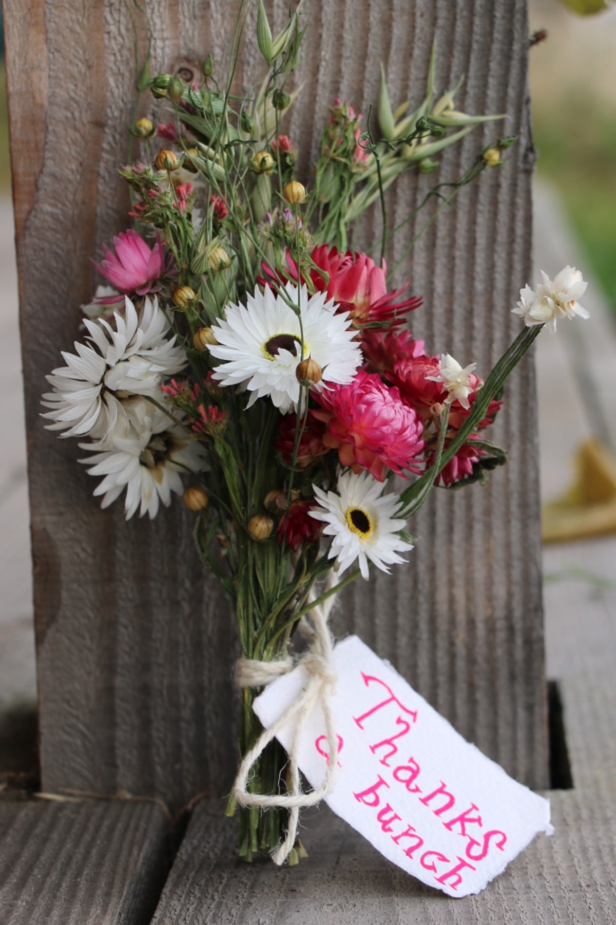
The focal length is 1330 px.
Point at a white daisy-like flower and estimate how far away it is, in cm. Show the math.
Position in the image: (280, 344)
Edge pixels: (210, 350), (353, 337)
Size in pixels = √((353 − 210)² + (350 − 337)²) = 144 px
Physical size ≈ 4.0 cm
Distance from the camera = focal length × physical size / size in pixels = 1330 × 4.0 / 144 = 36.9 cm
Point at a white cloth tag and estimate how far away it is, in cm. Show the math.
Position in the image: (409, 775)
Edge pixels: (290, 672), (509, 861)
Size in pixels = √((509 − 290)² + (861 − 672)²) = 289 px
Physical size ≈ 9.0 cm
Distance from the camera = focal length × physical size / size in pixels = 1330 × 9.0 / 289 = 41.4 cm
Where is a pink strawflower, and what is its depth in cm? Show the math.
Position in the image: (353, 285)
Edge pixels: (262, 264), (410, 311)
Size in pixels = √((410 − 262)² + (311 − 264)²) = 155 px
Physical size ≈ 4.5 cm
Distance from the camera = focal length × physical size / size in pixels = 1330 × 4.5 / 155 = 38.6 cm
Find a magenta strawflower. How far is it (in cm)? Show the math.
Position in the image: (371, 426)
Edge pixels: (330, 388), (418, 470)
Size in pixels = √((418 − 330)² + (470 − 388)²) = 120 px
Physical size ≈ 3.3 cm
Distance from the camera = focal length × physical size / size in pixels = 1330 × 3.3 / 120 = 36.6 cm
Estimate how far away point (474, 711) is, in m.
0.49
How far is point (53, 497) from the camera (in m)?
0.46
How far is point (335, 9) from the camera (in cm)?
44.6
